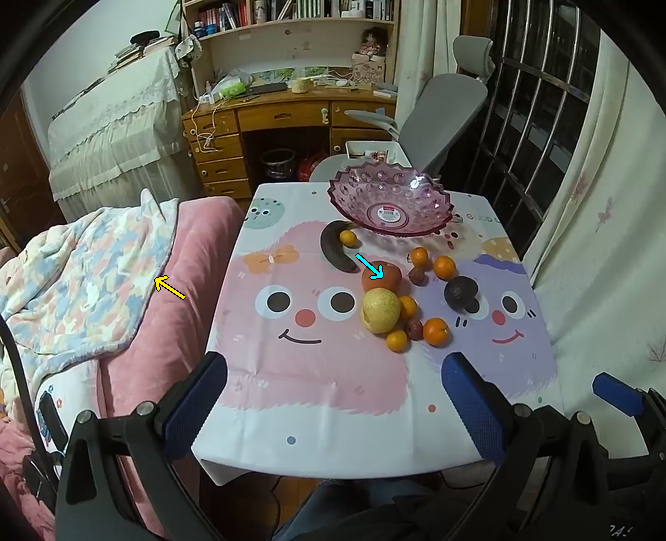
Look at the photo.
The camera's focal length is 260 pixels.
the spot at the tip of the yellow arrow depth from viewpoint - 62.6 cm.
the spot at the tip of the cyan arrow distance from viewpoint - 40.9 cm.
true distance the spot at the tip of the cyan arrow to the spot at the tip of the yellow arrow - 63.1 cm.
